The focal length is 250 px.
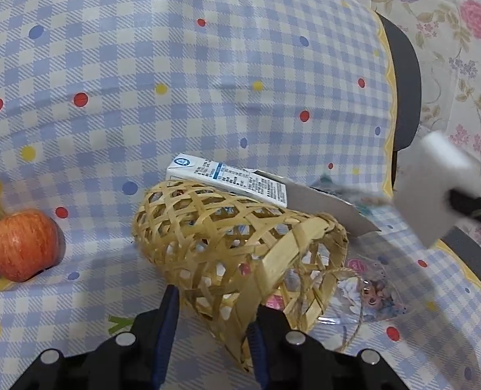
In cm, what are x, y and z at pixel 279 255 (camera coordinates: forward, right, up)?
(8.9, 1.4, -2.1)

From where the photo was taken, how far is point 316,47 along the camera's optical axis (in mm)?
276

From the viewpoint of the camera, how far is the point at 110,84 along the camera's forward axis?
0.590 feet

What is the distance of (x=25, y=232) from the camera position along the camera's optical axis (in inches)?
6.28

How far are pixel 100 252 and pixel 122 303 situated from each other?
0.092m

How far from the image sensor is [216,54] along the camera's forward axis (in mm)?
229

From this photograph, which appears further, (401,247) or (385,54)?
(385,54)

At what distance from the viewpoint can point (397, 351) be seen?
0.139 meters

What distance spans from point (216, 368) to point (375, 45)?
47.4cm

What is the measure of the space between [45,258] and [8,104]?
15.0 centimetres

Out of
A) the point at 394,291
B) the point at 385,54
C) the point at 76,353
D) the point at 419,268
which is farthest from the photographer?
the point at 385,54

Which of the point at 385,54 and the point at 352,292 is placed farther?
the point at 385,54

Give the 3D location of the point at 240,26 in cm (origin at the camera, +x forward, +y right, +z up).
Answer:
(23.2, 0.6, 18.5)

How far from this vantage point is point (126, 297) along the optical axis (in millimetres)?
171

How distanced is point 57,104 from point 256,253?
201mm

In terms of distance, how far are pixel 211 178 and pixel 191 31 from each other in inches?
5.82

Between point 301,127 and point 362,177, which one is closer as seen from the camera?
point 301,127

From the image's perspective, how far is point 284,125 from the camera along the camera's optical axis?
295mm

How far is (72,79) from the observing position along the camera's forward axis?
0.163 m

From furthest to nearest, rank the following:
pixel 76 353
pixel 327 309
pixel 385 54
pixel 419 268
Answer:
pixel 385 54 > pixel 419 268 > pixel 327 309 > pixel 76 353

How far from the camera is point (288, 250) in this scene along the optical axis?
3.60 inches

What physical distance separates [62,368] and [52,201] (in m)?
0.215

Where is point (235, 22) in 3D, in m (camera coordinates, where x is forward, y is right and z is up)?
(0.228, 0.002, 0.189)
